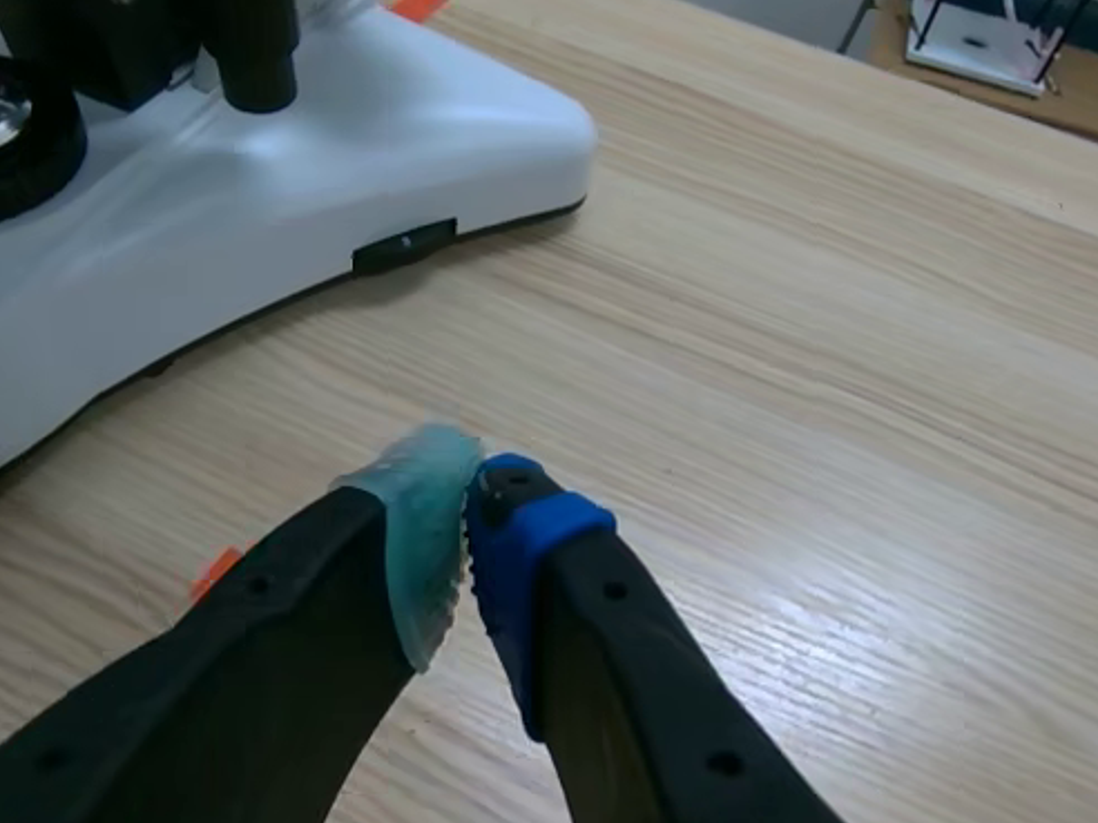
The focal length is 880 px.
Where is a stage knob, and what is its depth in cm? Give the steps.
Location: (259, 36)
Edge pixels: (205, 33), (296, 27)
Size in the image = sqrt((296 - 205)**2 + (33 - 27)**2) = 91 px
True size ~ 2.5 cm
Depth = focal length * true size / size in the image = 880 * 2.5 / 91 = 24.2 cm
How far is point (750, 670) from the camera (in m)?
0.266
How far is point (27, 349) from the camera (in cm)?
24.6
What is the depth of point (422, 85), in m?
0.320
